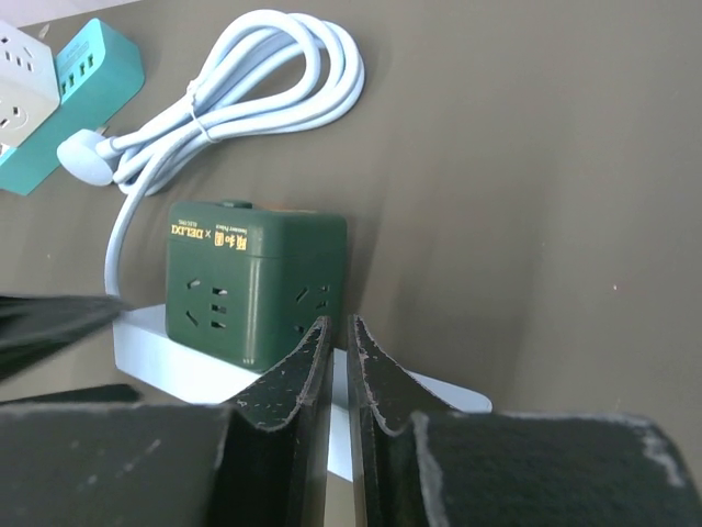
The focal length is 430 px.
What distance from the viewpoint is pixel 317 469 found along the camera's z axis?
0.300 ft

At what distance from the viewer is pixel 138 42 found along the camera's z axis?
32.2cm

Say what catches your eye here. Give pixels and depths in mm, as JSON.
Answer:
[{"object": "dark green cube plug", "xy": [252, 286], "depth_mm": 147}, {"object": "white socket strip", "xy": [187, 368], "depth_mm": 175}]

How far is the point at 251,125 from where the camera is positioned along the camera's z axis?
9.00 inches

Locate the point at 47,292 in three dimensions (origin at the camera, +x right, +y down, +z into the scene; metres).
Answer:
(-0.223, 0.019, 0.312)

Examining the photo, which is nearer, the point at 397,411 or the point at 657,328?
the point at 397,411

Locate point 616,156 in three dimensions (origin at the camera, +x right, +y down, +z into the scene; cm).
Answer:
(9.9, -4.1, 15.9)

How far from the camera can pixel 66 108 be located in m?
0.300

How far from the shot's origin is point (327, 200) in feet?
0.705

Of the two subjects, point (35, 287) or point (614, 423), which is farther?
point (35, 287)

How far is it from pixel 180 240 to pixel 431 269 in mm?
102

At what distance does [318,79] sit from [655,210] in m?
0.169

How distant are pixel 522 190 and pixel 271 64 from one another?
0.488 feet

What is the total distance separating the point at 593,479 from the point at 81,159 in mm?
313

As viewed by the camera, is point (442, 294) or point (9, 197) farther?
point (9, 197)

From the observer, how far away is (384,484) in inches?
2.10

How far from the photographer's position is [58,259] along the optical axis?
31.4 centimetres

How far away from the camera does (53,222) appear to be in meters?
0.328
